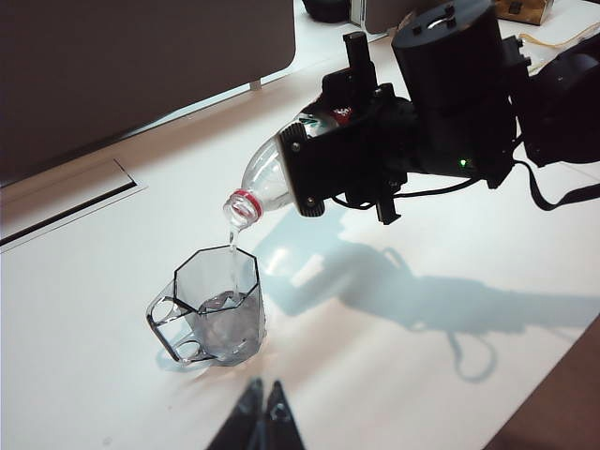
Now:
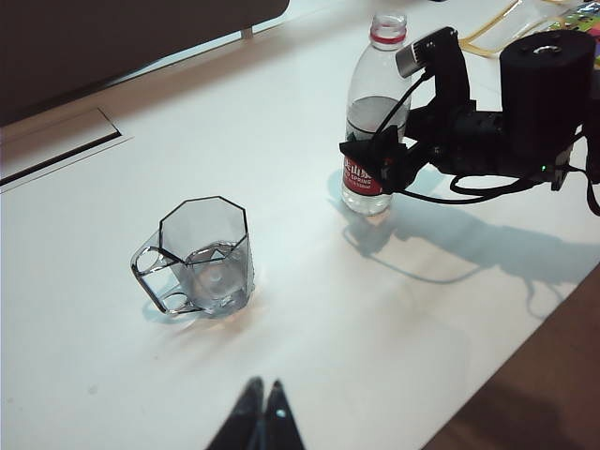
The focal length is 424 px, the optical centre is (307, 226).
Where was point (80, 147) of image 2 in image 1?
[95, 198]
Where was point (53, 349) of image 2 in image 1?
[69, 399]
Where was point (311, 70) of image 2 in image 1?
hidden
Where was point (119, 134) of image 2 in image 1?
[134, 184]
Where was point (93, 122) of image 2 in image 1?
[108, 173]
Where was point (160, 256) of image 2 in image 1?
[175, 306]
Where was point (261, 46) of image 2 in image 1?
[269, 96]
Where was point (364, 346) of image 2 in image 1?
[376, 392]
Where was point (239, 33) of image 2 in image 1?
[248, 85]
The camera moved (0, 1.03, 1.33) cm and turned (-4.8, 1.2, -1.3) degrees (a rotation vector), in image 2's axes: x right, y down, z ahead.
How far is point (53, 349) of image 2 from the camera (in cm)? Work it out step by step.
Same point in image 1: (69, 399)
Lens distortion: small
Corrected for the turn = (69, 399) rotated by (4.8, -1.2, 1.3) degrees = (61, 355)
Shift in x = 61 - 53 = 8 px, too small to triangulate
Estimated depth ~ 41.7 cm
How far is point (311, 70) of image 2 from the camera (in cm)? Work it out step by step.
Same point in image 1: hidden, so can't triangulate
Estimated depth ~ 75.3 cm
